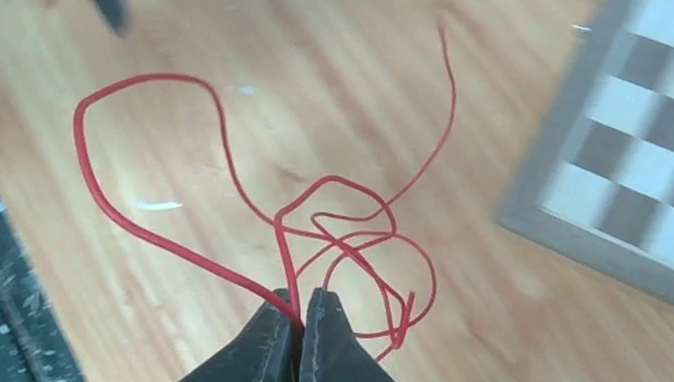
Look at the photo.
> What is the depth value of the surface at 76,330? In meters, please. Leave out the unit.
0.429
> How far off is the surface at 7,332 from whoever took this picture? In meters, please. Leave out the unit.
0.437
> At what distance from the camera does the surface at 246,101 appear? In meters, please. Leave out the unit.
0.448
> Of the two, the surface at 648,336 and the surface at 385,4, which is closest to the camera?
surface at 648,336
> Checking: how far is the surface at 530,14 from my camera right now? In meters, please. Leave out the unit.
0.425
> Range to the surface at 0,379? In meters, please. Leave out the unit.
0.427
